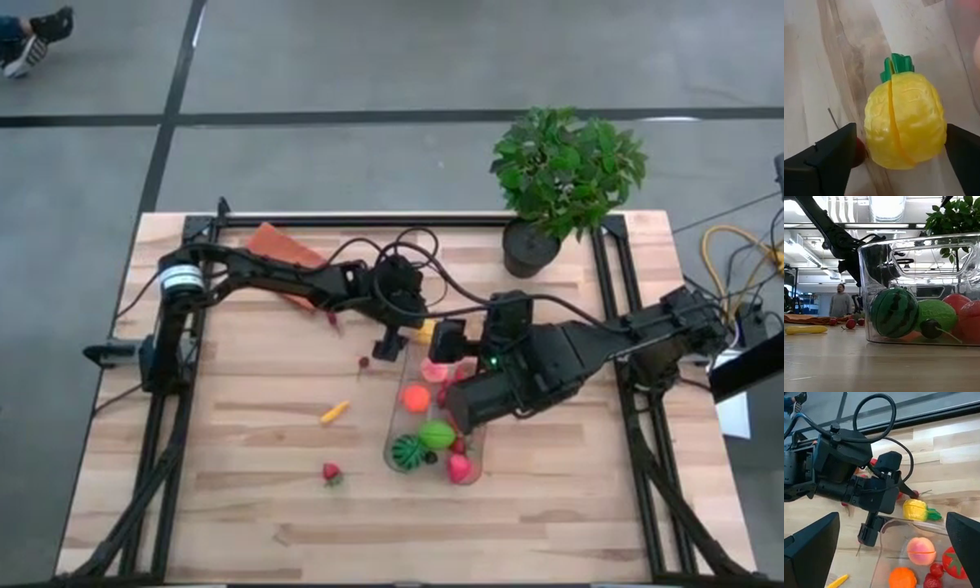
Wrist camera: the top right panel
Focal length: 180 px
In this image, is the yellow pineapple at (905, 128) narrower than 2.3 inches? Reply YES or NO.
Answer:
YES
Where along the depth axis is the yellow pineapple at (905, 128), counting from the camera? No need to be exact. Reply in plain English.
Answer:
The depth of the yellow pineapple at (905, 128) is 3 inches.
